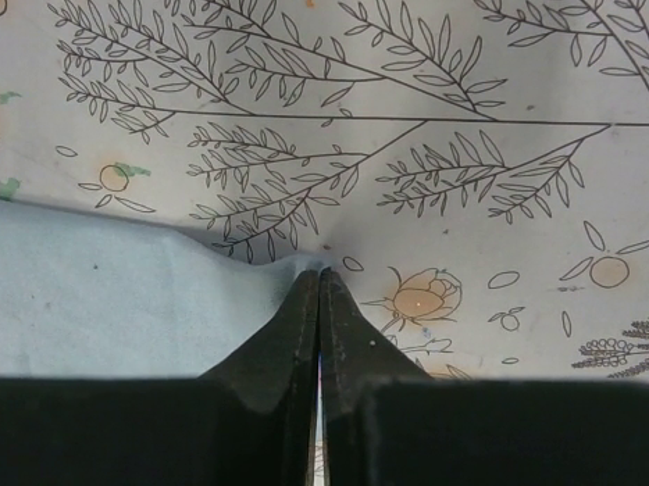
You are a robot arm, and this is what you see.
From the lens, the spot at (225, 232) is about 151 millimetres away.
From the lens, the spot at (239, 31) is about 123 millimetres away.
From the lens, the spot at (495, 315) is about 149 millimetres away.
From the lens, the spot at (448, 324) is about 153 millimetres away.
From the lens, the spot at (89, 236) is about 159 millimetres away.
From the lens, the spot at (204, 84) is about 131 millimetres away.
